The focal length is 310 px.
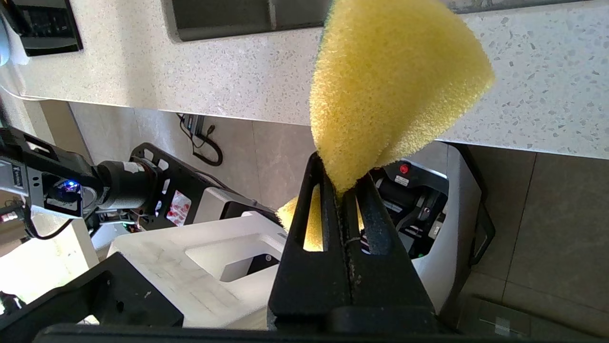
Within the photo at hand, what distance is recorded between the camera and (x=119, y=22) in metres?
0.497

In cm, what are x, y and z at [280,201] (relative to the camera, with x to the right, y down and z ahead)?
(-14.5, 15.9, 166.2)

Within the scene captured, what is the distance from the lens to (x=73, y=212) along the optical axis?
47.4 centimetres

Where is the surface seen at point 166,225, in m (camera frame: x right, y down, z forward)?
(-0.263, 0.099, 0.570)

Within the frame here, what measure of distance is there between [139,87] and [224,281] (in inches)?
13.96

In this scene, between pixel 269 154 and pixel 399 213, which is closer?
pixel 399 213

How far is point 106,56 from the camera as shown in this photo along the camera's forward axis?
21.36 inches

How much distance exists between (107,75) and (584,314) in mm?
1488

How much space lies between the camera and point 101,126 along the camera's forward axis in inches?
99.74

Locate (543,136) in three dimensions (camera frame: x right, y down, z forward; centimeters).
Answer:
(17.3, -2.6, 22.2)

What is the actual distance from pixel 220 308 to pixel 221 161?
1646 millimetres

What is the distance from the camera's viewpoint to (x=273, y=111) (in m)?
0.371

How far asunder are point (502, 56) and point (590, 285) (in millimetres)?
1145

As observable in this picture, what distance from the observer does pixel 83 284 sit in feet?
0.764

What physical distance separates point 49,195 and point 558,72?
23.52 inches

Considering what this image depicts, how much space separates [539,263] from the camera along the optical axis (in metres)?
1.024

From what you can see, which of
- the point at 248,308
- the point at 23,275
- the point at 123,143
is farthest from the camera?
the point at 123,143

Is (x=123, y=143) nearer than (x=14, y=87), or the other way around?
(x=14, y=87)

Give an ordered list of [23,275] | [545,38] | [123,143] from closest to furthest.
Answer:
[545,38] < [23,275] < [123,143]

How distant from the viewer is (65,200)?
1.498 feet

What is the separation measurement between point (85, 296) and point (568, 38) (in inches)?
15.49

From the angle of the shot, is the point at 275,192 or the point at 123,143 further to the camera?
the point at 123,143

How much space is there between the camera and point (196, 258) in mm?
322
